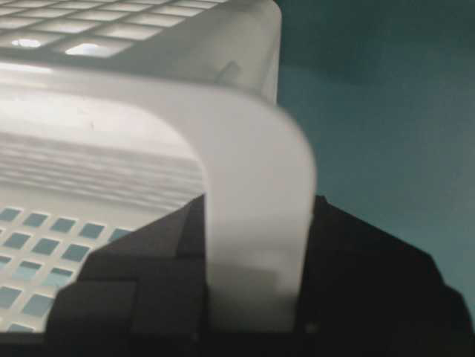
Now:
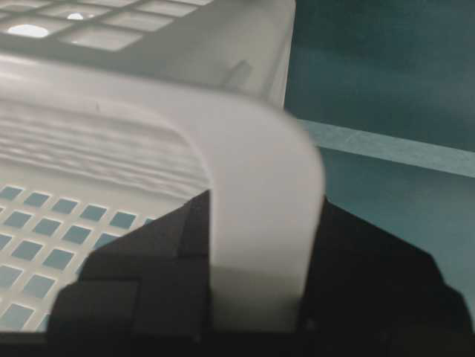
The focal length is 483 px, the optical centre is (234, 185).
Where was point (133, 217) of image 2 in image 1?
out of view
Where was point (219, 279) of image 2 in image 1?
moved
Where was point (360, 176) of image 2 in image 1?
out of view
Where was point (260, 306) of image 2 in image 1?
moved
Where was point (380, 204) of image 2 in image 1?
out of view
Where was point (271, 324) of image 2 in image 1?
moved
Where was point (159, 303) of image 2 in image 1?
on the gripper
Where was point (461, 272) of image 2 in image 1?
out of view
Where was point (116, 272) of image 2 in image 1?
on the gripper
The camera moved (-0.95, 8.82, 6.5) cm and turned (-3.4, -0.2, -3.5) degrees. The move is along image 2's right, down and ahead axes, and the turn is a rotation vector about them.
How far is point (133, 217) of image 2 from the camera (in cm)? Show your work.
Match in image 1: out of view, so can't triangulate
Depth by eye ≈ 23.6 cm
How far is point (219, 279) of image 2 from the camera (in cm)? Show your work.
Match in image 1: it moved, so can't triangulate
Depth by eye ≈ 9.1 cm
